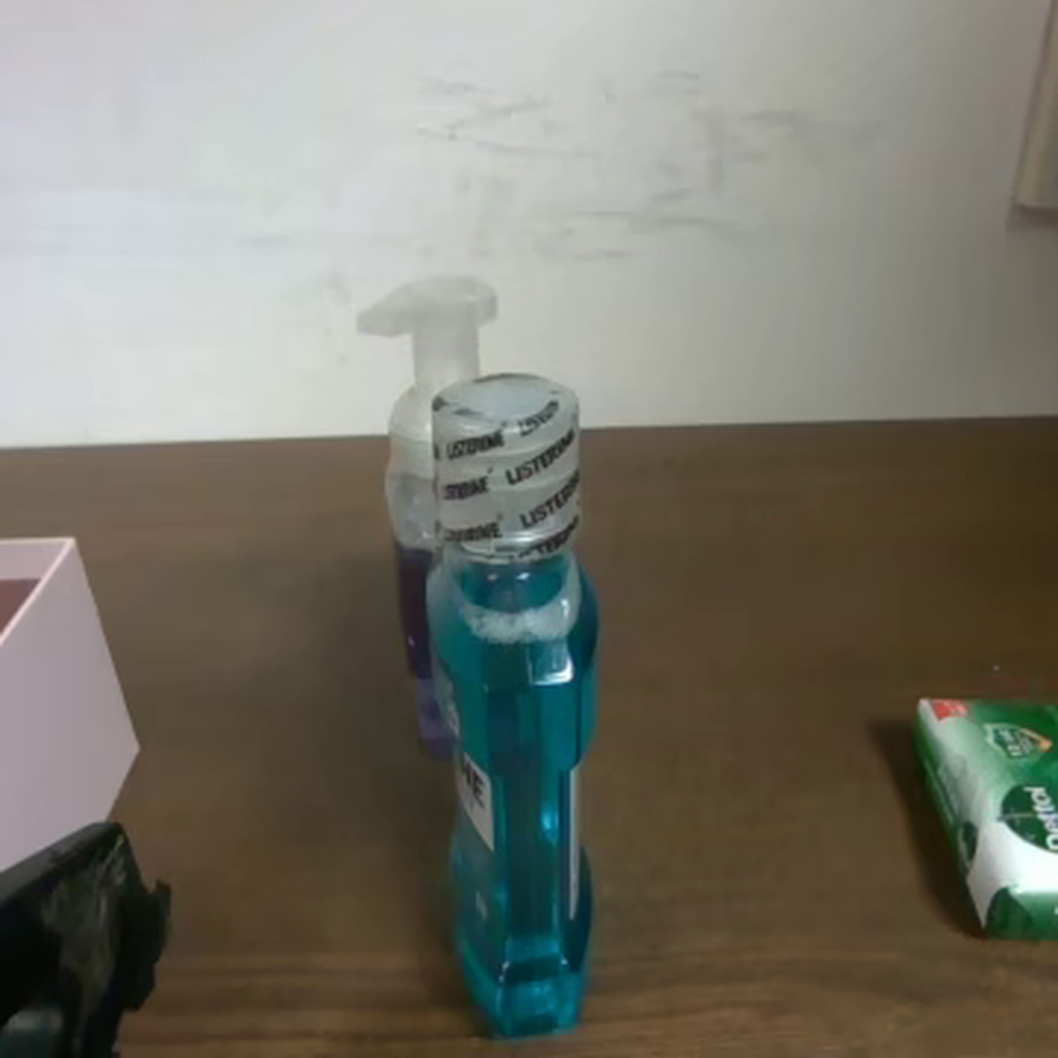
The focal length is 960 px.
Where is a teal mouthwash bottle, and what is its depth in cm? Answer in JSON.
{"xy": [509, 592], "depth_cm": 20.4}
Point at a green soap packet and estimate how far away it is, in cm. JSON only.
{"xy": [1038, 821], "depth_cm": 28.9}
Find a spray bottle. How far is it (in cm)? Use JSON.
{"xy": [439, 310], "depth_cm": 52.2}
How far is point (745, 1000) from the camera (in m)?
0.271
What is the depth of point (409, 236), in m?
0.573
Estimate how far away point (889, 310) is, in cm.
62.8
